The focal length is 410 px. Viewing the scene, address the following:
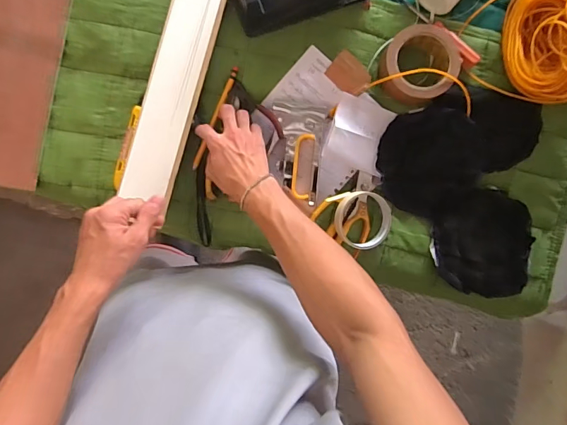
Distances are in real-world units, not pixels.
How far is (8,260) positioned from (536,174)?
1917 mm

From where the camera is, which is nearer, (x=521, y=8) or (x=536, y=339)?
(x=521, y=8)

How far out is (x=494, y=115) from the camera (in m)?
0.583

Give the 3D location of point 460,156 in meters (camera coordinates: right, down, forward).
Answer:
(0.269, -0.087, 0.601)

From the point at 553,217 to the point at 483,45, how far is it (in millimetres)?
287

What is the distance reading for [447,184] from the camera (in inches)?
23.89

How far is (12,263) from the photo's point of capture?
1.762 m

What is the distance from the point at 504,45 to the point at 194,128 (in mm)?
476

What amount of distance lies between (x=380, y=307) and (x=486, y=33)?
18.94 inches

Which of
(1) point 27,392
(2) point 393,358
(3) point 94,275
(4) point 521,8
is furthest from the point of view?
(4) point 521,8

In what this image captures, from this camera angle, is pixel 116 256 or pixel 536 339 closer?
pixel 116 256

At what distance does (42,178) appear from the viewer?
1.995ft

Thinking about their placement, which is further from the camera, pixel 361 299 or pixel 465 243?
pixel 465 243

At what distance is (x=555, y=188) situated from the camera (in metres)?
0.606

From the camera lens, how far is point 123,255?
0.433m

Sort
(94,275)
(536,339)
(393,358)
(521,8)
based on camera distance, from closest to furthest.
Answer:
(393,358) → (94,275) → (521,8) → (536,339)

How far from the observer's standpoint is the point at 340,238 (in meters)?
0.605

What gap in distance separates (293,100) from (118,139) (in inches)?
10.52

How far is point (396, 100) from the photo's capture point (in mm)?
598

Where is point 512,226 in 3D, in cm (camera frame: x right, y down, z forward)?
(34.7, 1.9, 60.3)

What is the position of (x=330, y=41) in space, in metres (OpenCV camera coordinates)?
(0.072, -0.260, 0.593)

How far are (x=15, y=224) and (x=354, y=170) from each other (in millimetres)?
1612

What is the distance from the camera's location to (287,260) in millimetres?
452
